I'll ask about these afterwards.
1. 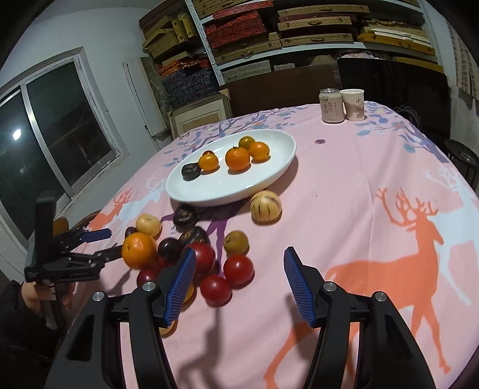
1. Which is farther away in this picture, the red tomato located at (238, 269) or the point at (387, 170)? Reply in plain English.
Of the red tomato located at (238, 269) and the point at (387, 170), the one farther from the camera is the point at (387, 170).
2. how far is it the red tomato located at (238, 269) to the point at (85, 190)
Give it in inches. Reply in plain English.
A straight line from the red tomato located at (238, 269) to the point at (85, 190) would be 55 in long.
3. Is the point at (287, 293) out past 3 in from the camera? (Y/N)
Y.
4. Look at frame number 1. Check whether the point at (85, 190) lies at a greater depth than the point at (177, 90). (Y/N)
N.
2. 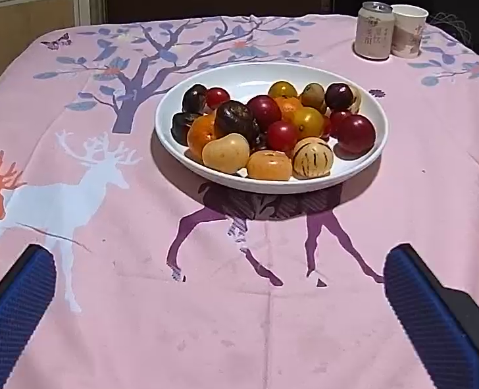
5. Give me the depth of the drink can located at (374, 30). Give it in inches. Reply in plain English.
The drink can located at (374, 30) has a depth from the camera of 24 in.
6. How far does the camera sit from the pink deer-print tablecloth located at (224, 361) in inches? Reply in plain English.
Along the camera's viewing axis, the pink deer-print tablecloth located at (224, 361) is 10 in out.
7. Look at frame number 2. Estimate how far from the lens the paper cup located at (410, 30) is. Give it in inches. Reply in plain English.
From where the picture was taken, the paper cup located at (410, 30) is about 24 in away.
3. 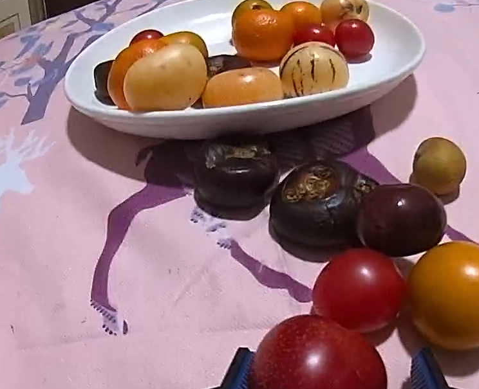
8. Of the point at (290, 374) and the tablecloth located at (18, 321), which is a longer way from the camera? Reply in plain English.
Between the tablecloth located at (18, 321) and the point at (290, 374), the one that lies farther from the camera is the tablecloth located at (18, 321).
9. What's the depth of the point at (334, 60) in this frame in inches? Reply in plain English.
The camera is separated from the point at (334, 60) by 8 in.
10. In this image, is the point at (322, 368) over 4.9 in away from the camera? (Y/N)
N.
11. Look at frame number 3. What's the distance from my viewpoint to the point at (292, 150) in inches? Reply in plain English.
Along the camera's viewing axis, the point at (292, 150) is 8 in out.
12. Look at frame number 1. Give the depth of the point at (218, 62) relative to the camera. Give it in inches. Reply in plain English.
The scene depth at the point at (218, 62) is 45 in.
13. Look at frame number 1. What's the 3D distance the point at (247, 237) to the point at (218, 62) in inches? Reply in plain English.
The point at (247, 237) and the point at (218, 62) sit about 59 in from each other.
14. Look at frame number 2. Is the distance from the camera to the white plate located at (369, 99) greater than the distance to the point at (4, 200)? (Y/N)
Y.
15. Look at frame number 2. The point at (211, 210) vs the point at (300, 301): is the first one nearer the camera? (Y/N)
N.
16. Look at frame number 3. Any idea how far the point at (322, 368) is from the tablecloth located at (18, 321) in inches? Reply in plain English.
The distance separating the point at (322, 368) and the tablecloth located at (18, 321) is roughly 5 in.
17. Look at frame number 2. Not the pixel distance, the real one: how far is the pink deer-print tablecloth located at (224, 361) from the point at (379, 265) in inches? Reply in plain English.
The actual distance between the pink deer-print tablecloth located at (224, 361) and the point at (379, 265) is close to 6 in.
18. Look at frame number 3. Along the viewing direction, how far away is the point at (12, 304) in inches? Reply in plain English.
The point at (12, 304) is at a depth of 6 in.
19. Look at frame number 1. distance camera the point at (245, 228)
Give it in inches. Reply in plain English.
The estimated depth of the point at (245, 228) from the camera is 9 in.
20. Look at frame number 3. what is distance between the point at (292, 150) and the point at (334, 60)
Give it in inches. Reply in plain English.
The segment joining the point at (292, 150) and the point at (334, 60) has a length of 2 in.
